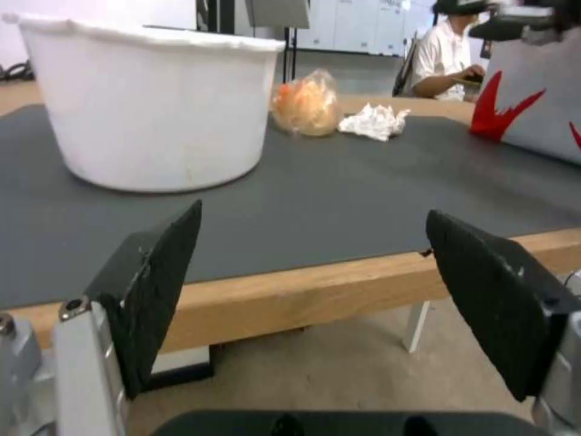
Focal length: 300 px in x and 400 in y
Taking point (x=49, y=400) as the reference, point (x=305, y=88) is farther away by 33.8 centimetres.
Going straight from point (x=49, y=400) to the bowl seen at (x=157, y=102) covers 16.2 centimetres.
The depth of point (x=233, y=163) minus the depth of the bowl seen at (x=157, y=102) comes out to 5.6 centimetres.
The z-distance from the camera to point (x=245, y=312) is 16.8 centimetres.
